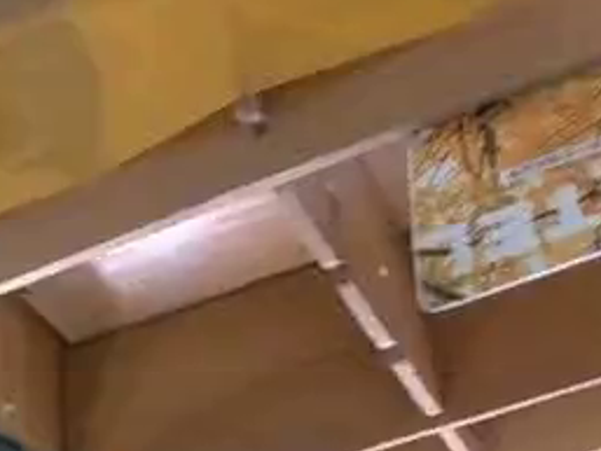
Input: Camera distance of the yellow patterned card located at (590,167)? Answer in a sentence.
Output: I'd say 15.4 cm.
Input: Pick the farther one: the spot at pixel (312,318) or the box located at (307,85). Answer in a sentence.
Output: The farther one is the spot at pixel (312,318).
Input: Can you tell how far the spot at pixel (223,318) is from the camera? Answer in a sentence.
Output: The depth is 27.8 cm.
Input: For this image, determine the depth of the spot at pixel (277,314). Tell me briefly.
Output: Depth: 27.1 cm.
Input: How much is the distance from the yellow patterned card located at (590,167) to the box located at (307,85)? Tell me briefly.
Output: Approximately 5.9 cm.
